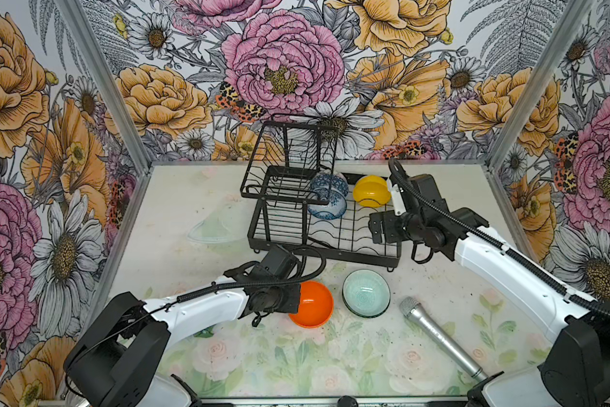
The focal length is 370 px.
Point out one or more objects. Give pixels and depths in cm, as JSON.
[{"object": "silver microphone", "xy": [411, 306], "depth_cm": 87.4}, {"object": "small black knob", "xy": [347, 406], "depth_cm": 68.6}]
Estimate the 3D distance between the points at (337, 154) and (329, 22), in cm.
45.3
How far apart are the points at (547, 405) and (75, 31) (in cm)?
120.0
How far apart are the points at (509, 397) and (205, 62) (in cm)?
100.2
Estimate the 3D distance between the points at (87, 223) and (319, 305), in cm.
63.8
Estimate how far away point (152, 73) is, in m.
1.023
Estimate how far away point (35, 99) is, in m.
0.775
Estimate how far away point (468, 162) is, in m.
1.282
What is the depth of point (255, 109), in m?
1.117
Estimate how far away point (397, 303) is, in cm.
92.3
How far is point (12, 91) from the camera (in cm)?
71.2
